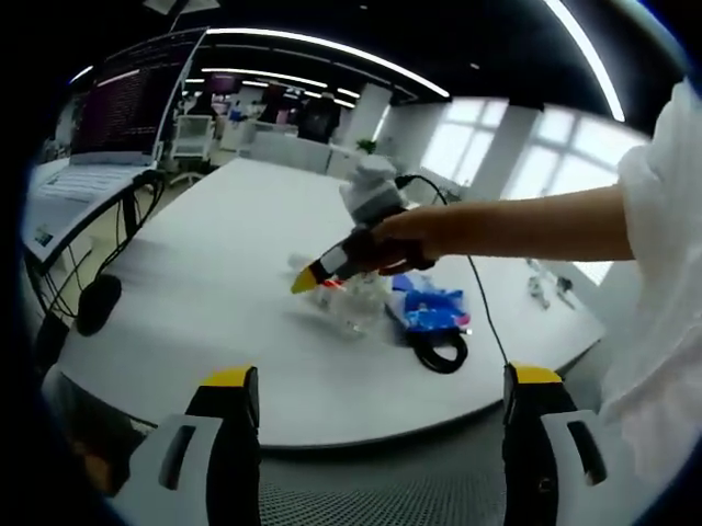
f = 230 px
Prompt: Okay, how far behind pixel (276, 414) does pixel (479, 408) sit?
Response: ~0.09 meters

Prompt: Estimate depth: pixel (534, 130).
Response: ~2.12 meters

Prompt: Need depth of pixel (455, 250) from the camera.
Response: ~0.24 meters

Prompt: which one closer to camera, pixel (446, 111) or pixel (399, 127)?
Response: pixel (446, 111)

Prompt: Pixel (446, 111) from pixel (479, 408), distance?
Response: ~5.11 meters

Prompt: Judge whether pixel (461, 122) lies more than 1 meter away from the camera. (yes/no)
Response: yes

